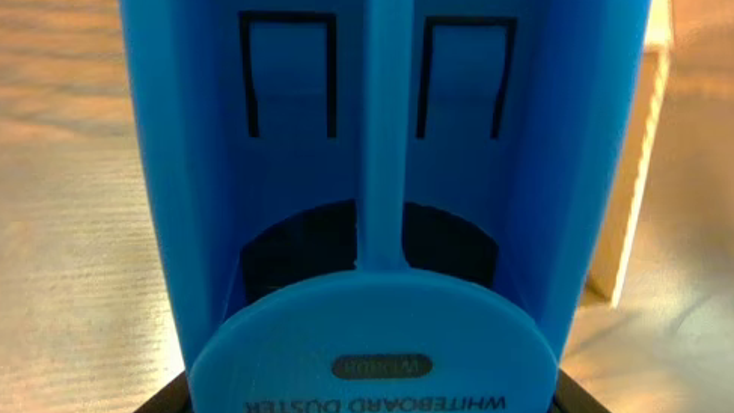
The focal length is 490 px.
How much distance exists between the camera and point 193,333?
0.215 ft

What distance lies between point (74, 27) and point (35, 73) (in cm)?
2.8

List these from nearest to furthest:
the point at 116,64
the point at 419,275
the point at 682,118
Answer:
the point at 419,275, the point at 116,64, the point at 682,118

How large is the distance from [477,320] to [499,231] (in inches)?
0.68

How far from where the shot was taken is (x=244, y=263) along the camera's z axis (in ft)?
0.245

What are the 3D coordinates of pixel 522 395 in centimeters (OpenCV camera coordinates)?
(2.2, 2.7, 7.0)

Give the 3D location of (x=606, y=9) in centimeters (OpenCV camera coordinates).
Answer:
(2.6, -2.2, 5.4)

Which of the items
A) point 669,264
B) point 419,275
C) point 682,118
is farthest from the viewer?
point 669,264

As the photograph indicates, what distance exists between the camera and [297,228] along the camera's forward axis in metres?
0.073

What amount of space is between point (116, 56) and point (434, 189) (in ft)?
0.722

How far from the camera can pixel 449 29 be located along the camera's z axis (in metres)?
0.062

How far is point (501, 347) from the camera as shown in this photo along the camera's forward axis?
0.216ft

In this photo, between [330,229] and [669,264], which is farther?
[669,264]

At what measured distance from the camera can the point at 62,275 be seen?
0.852ft

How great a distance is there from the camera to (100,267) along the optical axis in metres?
0.265

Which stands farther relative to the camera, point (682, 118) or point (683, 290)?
point (683, 290)

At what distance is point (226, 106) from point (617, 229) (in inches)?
9.23

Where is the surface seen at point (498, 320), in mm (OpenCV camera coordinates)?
(17, 15, 64)

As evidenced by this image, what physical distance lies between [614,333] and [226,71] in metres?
0.445

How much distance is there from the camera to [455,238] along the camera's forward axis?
0.241 ft

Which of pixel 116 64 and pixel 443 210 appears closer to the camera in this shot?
pixel 443 210

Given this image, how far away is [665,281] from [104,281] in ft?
1.417

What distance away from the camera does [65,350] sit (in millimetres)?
273
